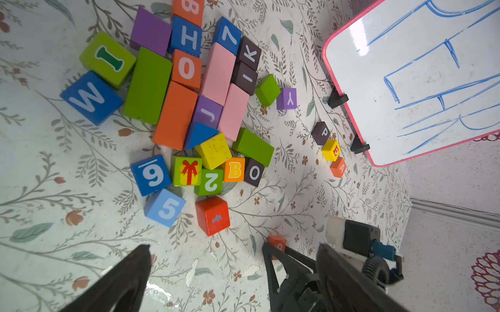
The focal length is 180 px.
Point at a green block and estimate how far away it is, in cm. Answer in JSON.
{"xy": [105, 57], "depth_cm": 13.9}
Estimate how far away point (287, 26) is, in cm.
27.8
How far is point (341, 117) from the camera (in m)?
0.384
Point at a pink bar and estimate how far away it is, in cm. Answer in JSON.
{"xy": [217, 74], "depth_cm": 20.0}
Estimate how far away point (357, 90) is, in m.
0.328
